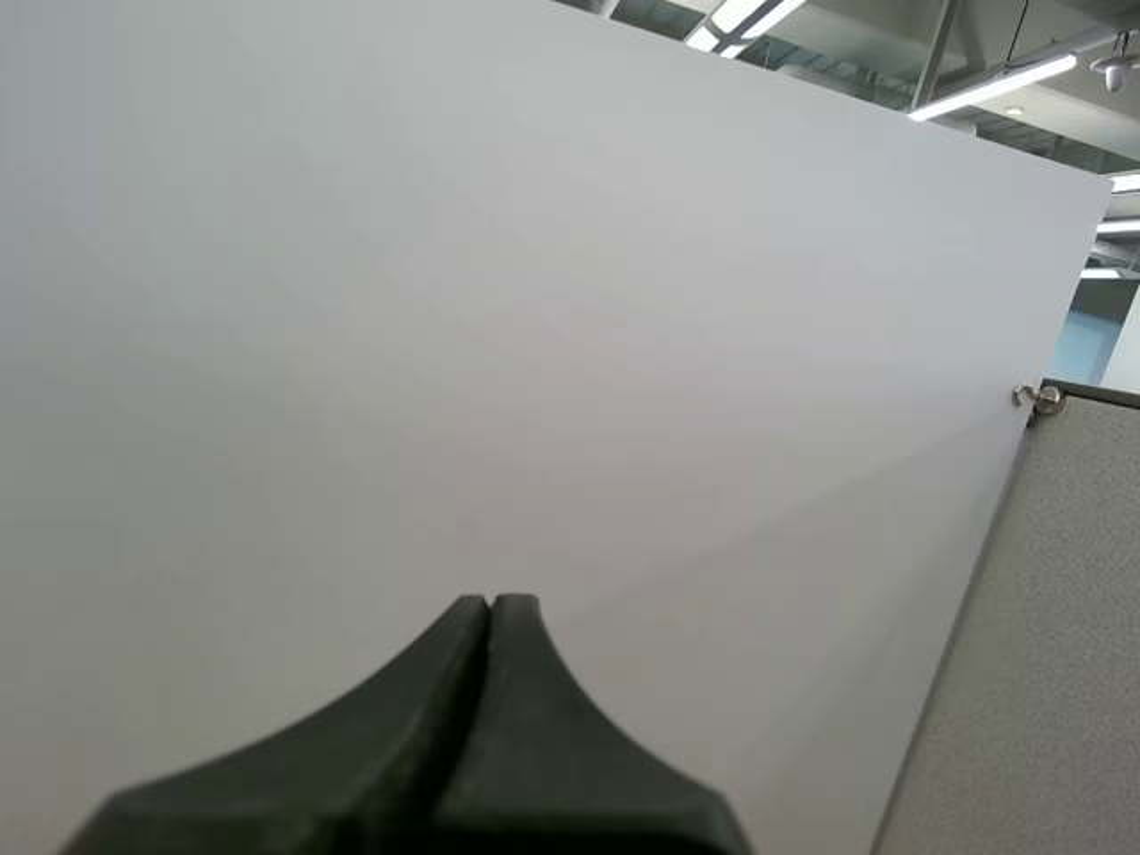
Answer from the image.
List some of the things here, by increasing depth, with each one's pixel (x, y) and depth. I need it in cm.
- white partition panel: [325, 328], 41.3 cm
- gray fabric cubicle partition: [1026, 741], 47.1 cm
- metal clamp: [1050, 399], 49.6 cm
- fluorescent ceiling light: [1037, 72], 275.8 cm
- fluorescent ceiling light: [700, 38], 292.7 cm

